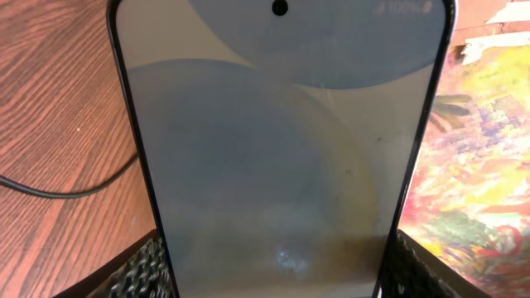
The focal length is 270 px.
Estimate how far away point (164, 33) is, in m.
0.062
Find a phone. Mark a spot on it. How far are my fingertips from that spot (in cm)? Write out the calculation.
Where the fingertips would meet: pixel (263, 244), depth ≈ 9.5 cm
Phone: pixel (280, 87), depth ≈ 6.8 cm
Ahead = object depth - fingertip depth = 6.8 - 9.5 = -2.7 cm
Right of the fingertips ≈ 0.5 cm
Down from the fingertips ≈ -4.9 cm
Straight-line distance = √(ahead² + right² + down²) = √((-2.7)² + 0.5² + (-4.9)²) = 5.6 cm
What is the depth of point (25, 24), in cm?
19.7
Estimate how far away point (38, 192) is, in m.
0.197
